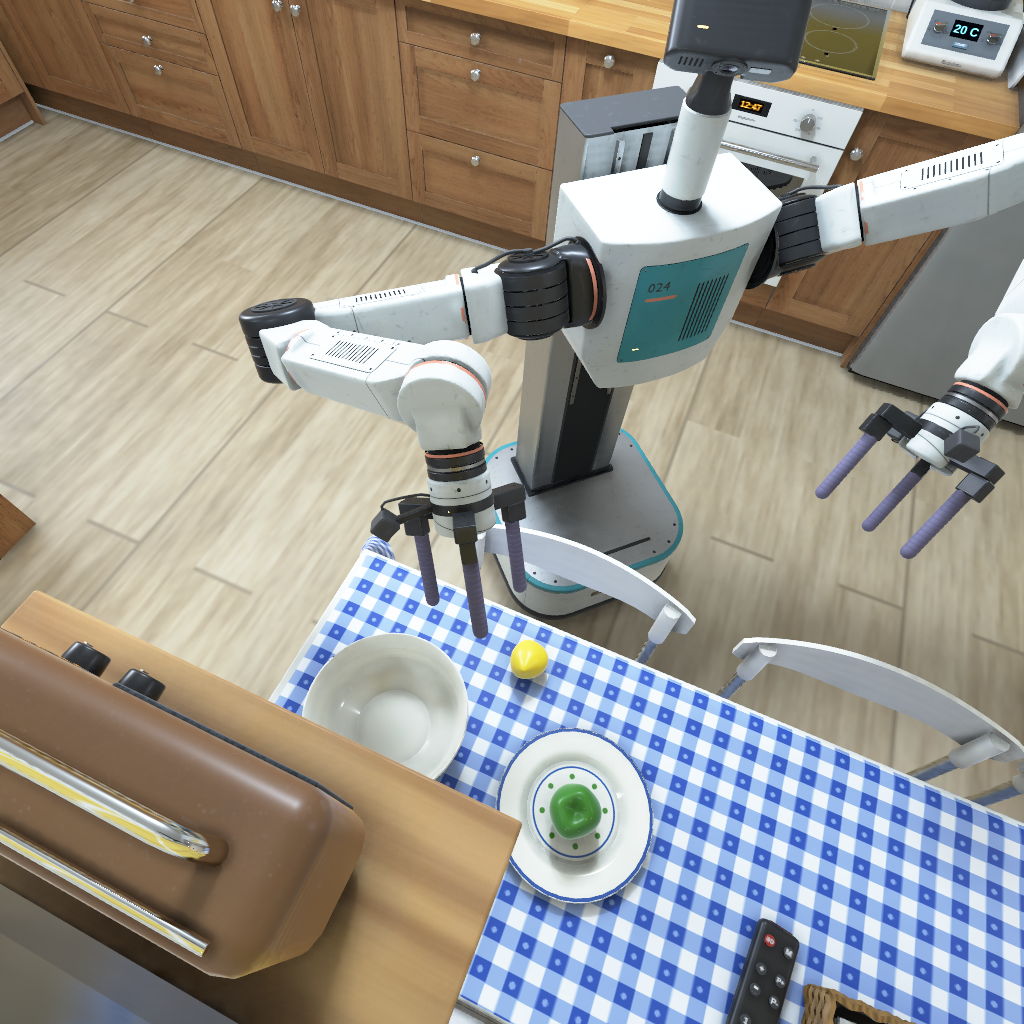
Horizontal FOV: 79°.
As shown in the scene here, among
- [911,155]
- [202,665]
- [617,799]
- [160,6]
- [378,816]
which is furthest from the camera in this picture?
[160,6]

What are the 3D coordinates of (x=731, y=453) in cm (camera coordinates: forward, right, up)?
(215.2, 76.9, 20.5)

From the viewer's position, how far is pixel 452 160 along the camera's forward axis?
93.55 inches

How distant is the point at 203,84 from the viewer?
8.349 feet

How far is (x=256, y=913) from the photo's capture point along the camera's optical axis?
0.275 meters

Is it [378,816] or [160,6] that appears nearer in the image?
[378,816]

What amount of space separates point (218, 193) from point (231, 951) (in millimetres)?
3253

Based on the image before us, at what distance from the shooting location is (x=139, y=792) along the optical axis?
11.63 inches

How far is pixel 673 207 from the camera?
90.2 cm

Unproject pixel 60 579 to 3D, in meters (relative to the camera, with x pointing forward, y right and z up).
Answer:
(1.786, -1.313, -0.196)

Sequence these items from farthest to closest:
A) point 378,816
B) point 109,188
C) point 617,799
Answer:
point 109,188 → point 617,799 → point 378,816

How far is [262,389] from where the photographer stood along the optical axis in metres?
2.201

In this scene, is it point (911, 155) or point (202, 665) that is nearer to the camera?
point (202, 665)

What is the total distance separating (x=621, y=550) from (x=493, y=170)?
5.268 ft

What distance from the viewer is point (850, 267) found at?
2100mm

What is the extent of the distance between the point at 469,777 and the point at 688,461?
1.526 meters

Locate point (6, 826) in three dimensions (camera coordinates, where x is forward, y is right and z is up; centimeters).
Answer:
(28.2, -23.2, -14.4)

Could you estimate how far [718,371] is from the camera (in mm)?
2360

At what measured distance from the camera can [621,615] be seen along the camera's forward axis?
1812 millimetres

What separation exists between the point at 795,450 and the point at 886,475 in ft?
1.030

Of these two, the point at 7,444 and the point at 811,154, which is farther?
the point at 7,444

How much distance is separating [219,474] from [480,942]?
1.672 meters

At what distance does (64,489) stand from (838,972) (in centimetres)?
226.6
